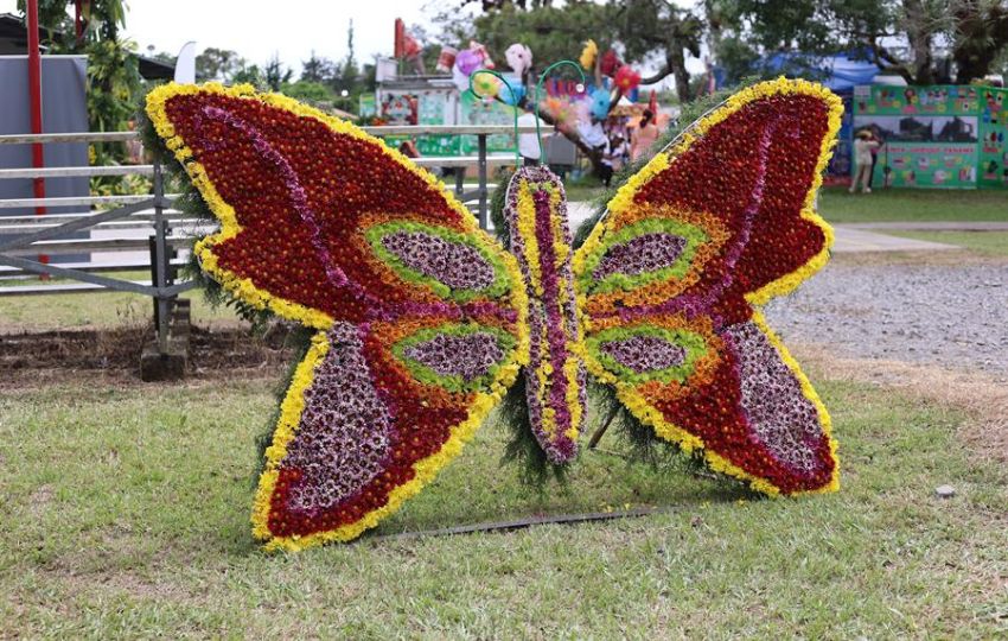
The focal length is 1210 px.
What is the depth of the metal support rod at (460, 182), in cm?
773.2
